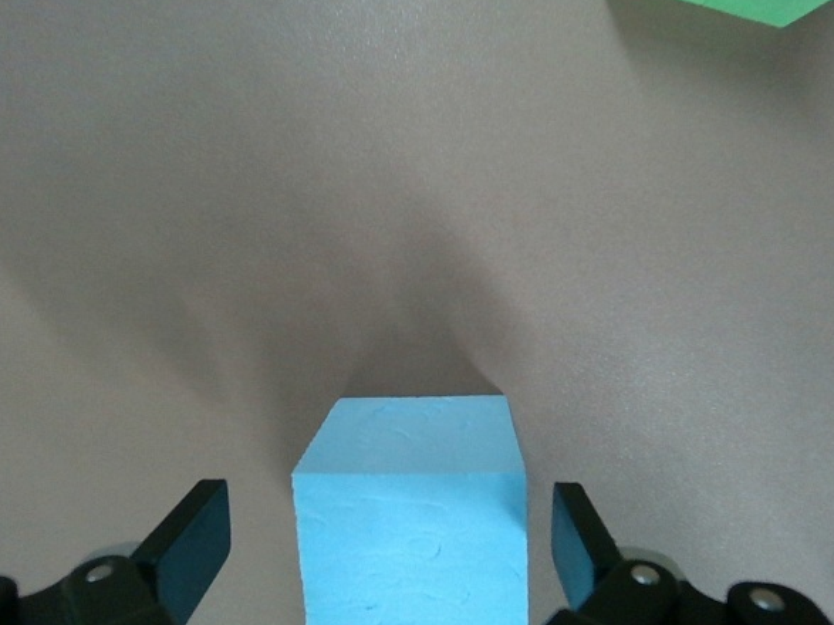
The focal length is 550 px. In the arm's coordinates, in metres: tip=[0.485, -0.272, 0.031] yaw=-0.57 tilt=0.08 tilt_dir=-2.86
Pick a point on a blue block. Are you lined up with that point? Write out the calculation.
Blue block: pixel (412, 497)
Going straight down, the gripper lands at: (390, 513)
Error right in the picture ≈ 0.009 m
Error up in the picture ≈ 0.016 m
Picture right, in the arm's axes = (cos(yaw), sin(yaw)) = (cos(-0.57), sin(-0.57)) = (0.842, -0.540)
Picture up, in the arm's axes = (-sin(yaw), cos(yaw)) = (0.540, 0.842)
Move = error right × picture right + error up × picture up = 0.009 × (0.842, -0.540) + 0.016 × (0.540, 0.842) = (0.016, 0.009) m
Goal = tip + move = (0.485, -0.272) + (0.016, 0.009) = (0.501, -0.263) m
Length of the move = √(0.016² + 0.009²) = 0.018 m
Lined up (within 0.02 m)? 0.018 < 0.02, so yes
